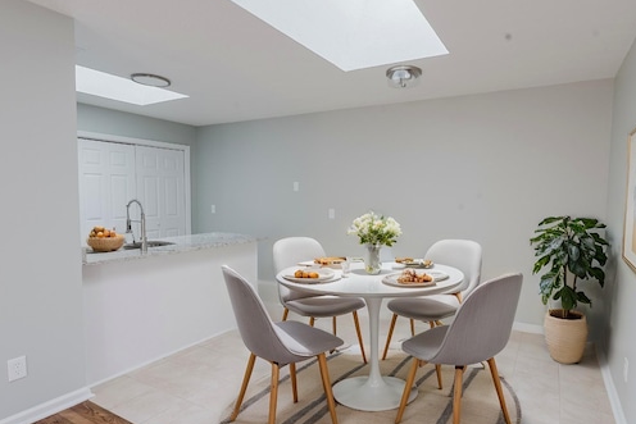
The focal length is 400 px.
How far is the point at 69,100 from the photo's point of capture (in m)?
2.39

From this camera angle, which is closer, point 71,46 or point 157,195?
point 71,46

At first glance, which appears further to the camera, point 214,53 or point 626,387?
point 214,53

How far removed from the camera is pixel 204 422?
7.21ft

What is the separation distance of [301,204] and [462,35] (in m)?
2.86

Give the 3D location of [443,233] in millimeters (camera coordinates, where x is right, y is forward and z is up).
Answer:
(1242, 3843, -216)

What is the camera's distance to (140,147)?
5.05 metres

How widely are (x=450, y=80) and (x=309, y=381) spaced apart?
254 cm

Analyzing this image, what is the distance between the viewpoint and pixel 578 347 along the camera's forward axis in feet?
8.91

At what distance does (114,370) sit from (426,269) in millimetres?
2193

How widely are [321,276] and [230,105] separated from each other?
2.82 metres

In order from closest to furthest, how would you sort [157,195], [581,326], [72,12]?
[72,12] → [581,326] → [157,195]

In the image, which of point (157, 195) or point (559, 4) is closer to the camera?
point (559, 4)

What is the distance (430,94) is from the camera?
12.0ft

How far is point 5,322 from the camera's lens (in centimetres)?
217

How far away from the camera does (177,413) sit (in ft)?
7.58

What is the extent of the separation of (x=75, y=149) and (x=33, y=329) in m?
1.01

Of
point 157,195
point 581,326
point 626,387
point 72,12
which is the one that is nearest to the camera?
point 626,387

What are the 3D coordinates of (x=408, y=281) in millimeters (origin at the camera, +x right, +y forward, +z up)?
(482, 2066, -366)

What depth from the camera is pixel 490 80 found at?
125 inches

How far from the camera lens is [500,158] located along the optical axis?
138 inches

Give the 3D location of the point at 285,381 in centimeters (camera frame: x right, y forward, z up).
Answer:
(-21, 266, -113)

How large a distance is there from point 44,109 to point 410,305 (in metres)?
2.43
